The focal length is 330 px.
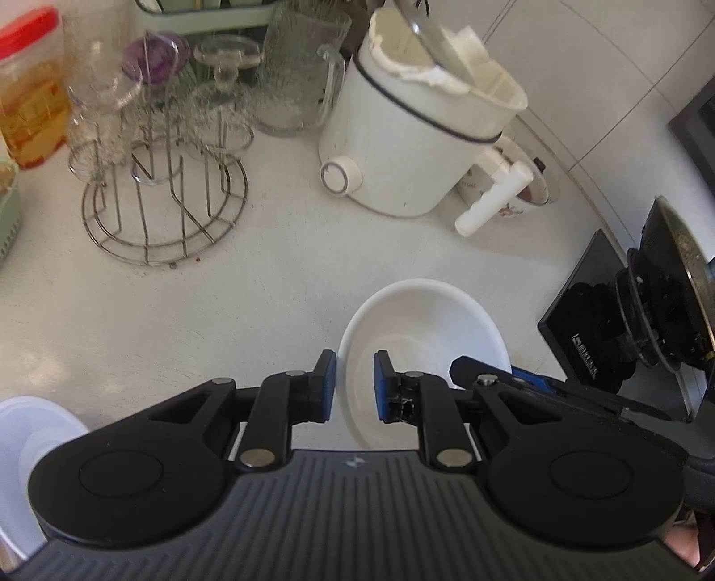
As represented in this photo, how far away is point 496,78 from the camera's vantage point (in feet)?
1.002

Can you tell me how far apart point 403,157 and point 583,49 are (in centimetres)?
70.6

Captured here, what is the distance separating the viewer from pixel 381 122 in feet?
0.884

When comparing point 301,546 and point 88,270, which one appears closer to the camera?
point 301,546

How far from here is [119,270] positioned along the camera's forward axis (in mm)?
230

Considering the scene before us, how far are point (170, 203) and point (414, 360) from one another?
0.832 ft

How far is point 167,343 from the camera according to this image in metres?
0.224

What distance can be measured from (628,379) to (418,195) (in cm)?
50.3

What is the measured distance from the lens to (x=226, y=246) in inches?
11.01

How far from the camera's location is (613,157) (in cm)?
59.6

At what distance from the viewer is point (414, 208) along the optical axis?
35.9 centimetres

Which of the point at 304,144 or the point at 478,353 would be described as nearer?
the point at 478,353

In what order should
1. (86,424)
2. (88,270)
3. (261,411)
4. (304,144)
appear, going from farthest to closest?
1. (304,144)
2. (88,270)
3. (86,424)
4. (261,411)

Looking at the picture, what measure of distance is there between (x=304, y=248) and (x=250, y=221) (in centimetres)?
5.8

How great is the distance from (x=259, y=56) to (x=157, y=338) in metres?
0.240

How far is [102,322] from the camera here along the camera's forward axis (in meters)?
0.207

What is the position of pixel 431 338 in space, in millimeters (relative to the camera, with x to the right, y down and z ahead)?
(49, 37, 216)

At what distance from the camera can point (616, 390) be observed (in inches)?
15.59

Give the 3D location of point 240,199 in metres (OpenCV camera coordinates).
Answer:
(-0.113, -0.079, 0.305)

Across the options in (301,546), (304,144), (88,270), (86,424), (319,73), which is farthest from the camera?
(304,144)

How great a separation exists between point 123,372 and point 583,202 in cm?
90.1

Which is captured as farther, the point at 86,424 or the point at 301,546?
the point at 86,424

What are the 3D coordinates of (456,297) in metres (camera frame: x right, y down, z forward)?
(0.061, 0.010, 0.201)
